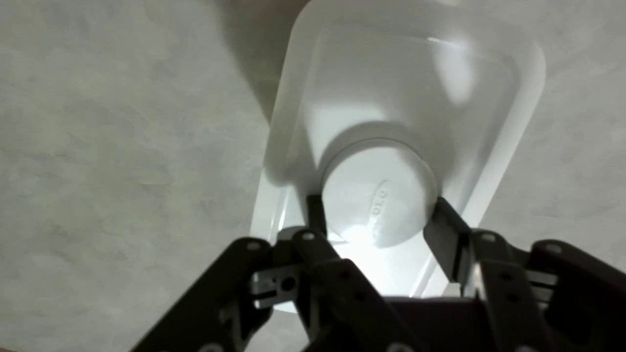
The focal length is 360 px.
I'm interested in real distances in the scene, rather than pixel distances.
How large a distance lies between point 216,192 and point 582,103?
1.178 feet

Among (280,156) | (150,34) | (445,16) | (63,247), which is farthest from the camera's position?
(63,247)

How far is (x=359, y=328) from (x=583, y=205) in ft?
1.370

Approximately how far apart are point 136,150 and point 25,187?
0.431ft

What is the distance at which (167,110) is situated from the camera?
0.330 m

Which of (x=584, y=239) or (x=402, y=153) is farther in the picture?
(x=584, y=239)

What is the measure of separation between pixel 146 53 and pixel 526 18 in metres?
0.315

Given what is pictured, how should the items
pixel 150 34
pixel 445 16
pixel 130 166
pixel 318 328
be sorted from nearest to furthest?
pixel 318 328 → pixel 445 16 → pixel 150 34 → pixel 130 166

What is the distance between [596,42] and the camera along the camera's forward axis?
301mm

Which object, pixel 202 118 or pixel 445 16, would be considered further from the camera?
pixel 202 118

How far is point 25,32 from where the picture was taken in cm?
29.5

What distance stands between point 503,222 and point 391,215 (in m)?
0.298

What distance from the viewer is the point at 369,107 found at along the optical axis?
6.03 inches

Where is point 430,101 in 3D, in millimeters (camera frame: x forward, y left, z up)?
(152, -49, 32)

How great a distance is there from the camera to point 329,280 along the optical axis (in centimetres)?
9.4

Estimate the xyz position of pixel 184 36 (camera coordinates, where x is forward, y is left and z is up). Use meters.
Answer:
(0.297, 0.108, 0.117)

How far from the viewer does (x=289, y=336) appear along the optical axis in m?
0.493

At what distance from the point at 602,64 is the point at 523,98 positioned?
0.776ft

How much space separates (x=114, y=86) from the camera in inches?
12.51

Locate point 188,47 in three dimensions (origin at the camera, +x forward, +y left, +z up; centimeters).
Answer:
(30.1, 10.6, 11.0)

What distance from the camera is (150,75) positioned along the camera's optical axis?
31.3 cm

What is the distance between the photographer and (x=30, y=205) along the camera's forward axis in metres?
0.380

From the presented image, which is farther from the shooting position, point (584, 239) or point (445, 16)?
point (584, 239)
